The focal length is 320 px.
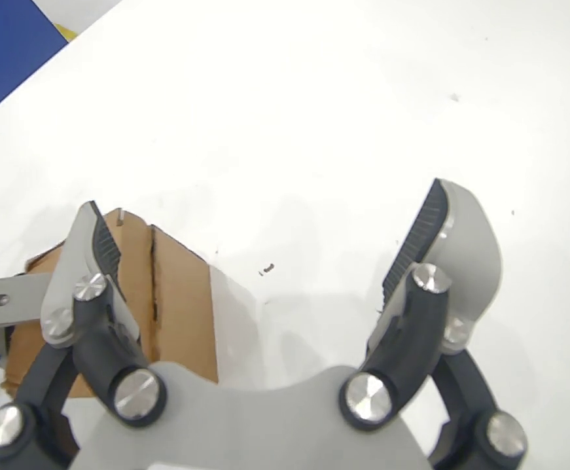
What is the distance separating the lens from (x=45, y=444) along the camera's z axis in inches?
2.56

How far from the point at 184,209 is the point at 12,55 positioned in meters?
1.267

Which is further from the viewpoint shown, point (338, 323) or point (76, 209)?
point (76, 209)

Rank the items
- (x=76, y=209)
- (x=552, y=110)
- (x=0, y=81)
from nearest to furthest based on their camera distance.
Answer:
(x=552, y=110), (x=76, y=209), (x=0, y=81)

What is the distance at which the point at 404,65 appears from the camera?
0.287m

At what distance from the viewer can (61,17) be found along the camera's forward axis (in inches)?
73.51

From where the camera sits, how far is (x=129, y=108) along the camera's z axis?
0.330m

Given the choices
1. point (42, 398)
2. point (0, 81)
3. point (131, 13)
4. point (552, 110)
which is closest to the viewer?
point (42, 398)

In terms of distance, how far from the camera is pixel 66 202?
29.1 centimetres

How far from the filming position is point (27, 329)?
16.1 cm

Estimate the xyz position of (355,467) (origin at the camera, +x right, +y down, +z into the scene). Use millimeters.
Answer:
(12, 38, 58)

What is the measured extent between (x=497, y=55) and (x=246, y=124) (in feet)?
0.755

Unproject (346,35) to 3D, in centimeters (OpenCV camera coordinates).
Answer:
(7.1, -21.1, 31.5)

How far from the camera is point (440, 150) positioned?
0.249 meters

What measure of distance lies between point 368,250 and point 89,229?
0.182m

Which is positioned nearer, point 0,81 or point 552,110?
point 552,110

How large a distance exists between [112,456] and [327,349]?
17.0 cm

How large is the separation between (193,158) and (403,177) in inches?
7.09

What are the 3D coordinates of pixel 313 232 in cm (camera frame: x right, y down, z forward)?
(2.5, -0.3, 24.1)

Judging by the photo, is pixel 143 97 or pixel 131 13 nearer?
pixel 143 97

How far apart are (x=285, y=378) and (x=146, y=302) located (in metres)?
0.103

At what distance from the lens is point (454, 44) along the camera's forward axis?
28.7 cm

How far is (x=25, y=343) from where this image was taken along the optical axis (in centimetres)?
16.0
